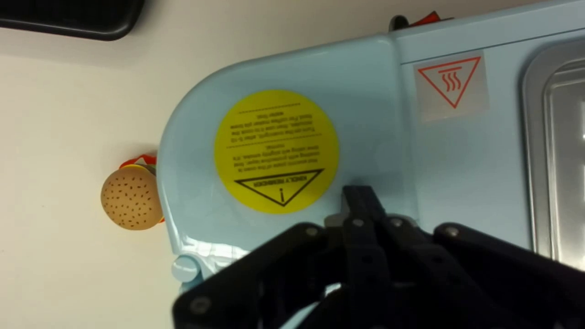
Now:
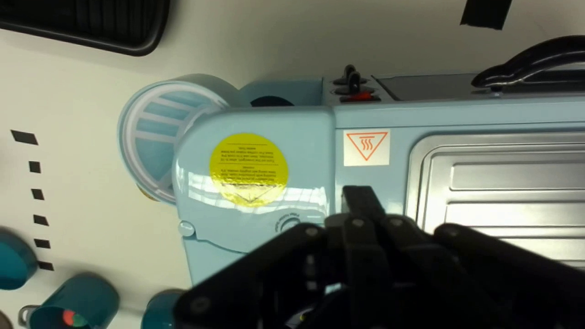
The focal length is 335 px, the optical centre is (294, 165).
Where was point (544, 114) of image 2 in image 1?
out of view
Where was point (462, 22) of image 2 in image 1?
out of view
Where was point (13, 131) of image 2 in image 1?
out of view
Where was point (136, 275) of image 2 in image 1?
out of view
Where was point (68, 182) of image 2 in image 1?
[15, 221]
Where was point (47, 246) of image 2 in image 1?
out of view
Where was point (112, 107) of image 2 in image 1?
[76, 115]
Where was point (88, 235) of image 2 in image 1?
[38, 296]
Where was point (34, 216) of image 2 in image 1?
out of view
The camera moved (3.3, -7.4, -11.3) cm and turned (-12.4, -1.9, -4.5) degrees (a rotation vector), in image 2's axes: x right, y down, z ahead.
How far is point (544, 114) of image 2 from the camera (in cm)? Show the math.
Same point in image 1: out of view, so can't triangulate
Estimated depth ≈ 24.0 cm
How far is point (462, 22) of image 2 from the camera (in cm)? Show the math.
Same point in image 1: out of view, so can't triangulate
Estimated depth ≈ 40.2 cm
